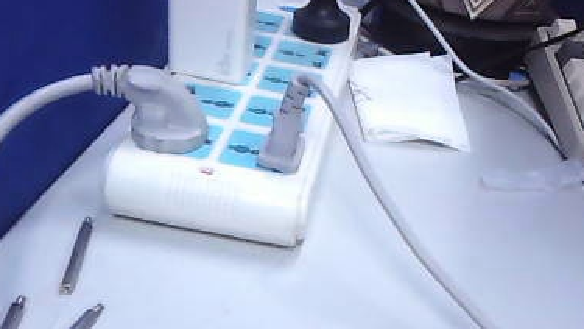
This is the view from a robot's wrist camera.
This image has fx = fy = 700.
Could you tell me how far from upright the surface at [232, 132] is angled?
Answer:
90°
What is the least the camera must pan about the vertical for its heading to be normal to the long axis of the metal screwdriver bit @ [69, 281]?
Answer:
89°
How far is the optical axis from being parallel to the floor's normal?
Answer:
57°
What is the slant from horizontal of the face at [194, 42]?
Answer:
90°
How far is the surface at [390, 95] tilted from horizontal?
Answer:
3°
